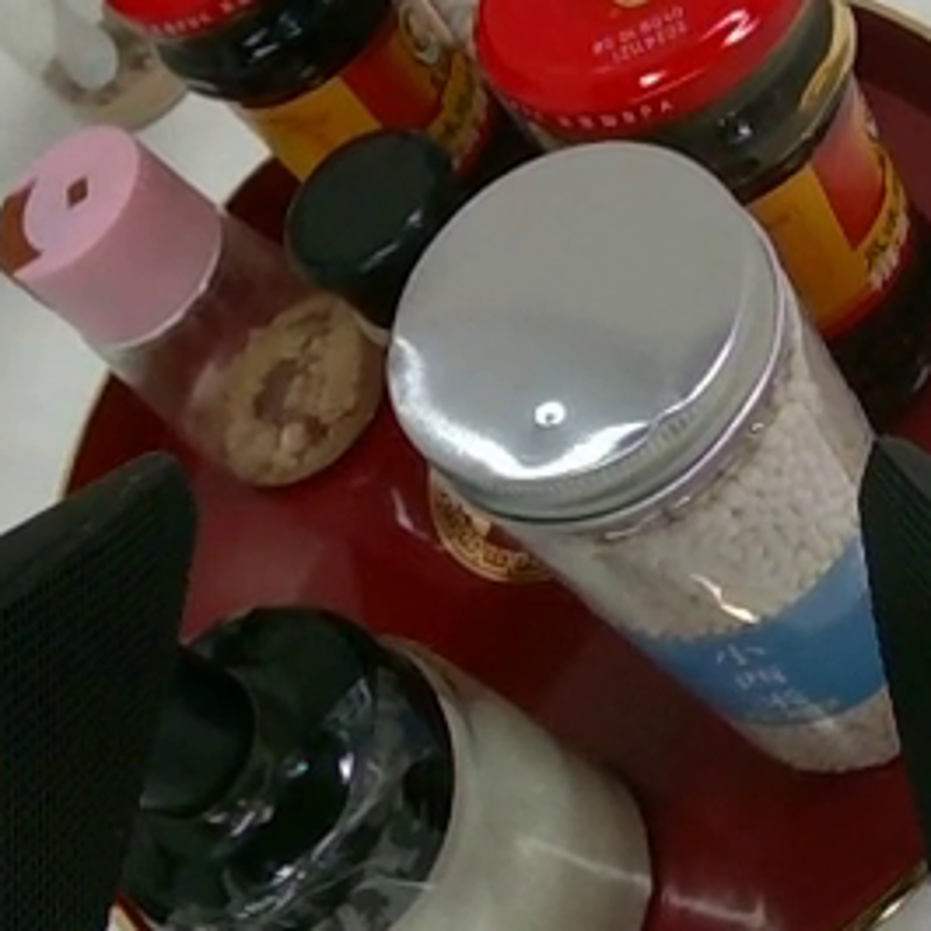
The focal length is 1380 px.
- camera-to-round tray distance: 28.8 cm
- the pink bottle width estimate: 5.1 cm
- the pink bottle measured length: 11.5 cm
